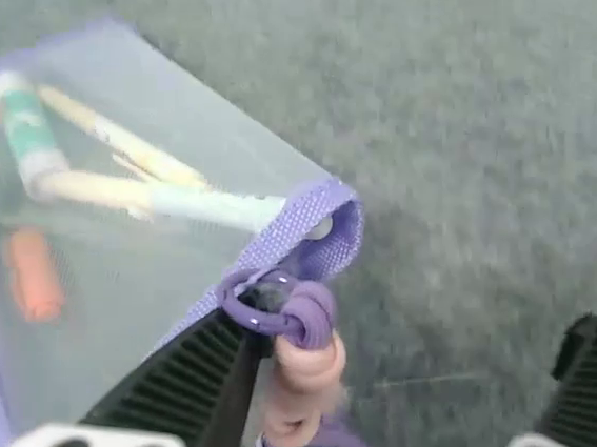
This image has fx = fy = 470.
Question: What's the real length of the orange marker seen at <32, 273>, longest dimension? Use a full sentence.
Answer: From one end to the other, the orange marker seen at <32, 273> is roughly 3.8 centimetres.

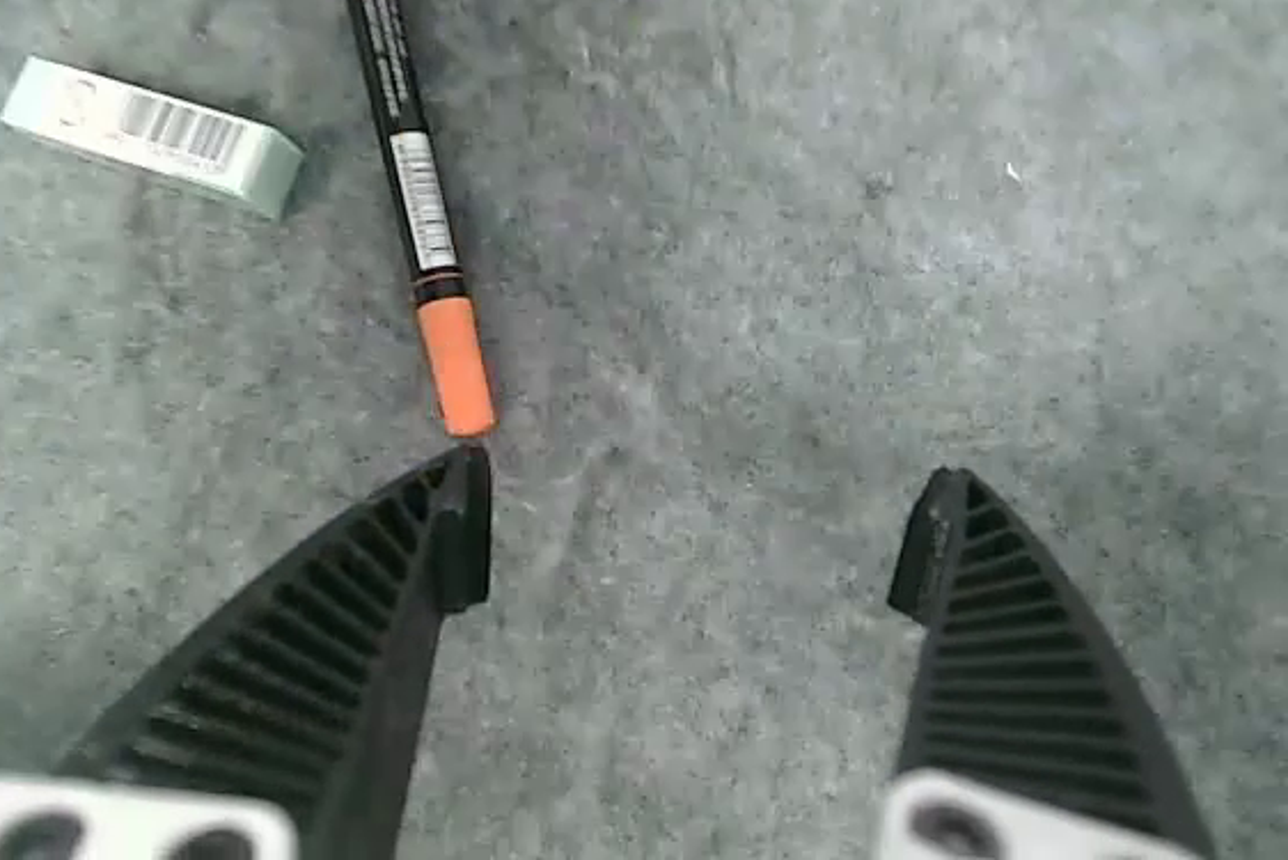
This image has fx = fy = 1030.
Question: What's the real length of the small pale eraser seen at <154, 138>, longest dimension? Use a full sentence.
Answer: From one end to the other, the small pale eraser seen at <154, 138> is roughly 6.2 centimetres.

